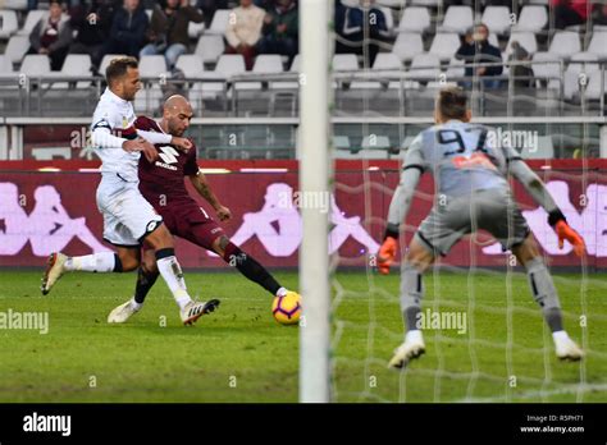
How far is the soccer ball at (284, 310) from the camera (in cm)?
1080.5
